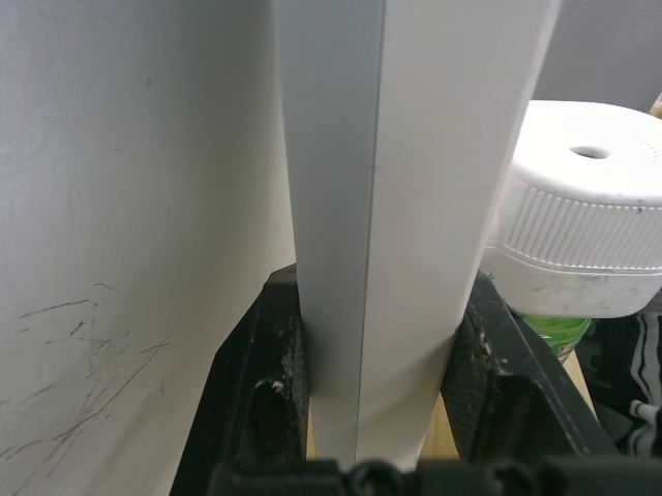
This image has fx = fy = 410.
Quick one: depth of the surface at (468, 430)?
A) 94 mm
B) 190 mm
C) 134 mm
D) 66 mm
D) 66 mm
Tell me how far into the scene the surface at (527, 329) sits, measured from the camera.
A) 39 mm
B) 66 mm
B) 66 mm
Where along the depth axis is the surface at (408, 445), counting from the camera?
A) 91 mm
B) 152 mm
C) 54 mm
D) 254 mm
A) 91 mm
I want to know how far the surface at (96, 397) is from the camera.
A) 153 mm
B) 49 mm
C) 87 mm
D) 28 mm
C) 87 mm
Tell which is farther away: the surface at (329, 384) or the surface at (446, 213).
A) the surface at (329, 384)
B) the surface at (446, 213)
A) the surface at (329, 384)
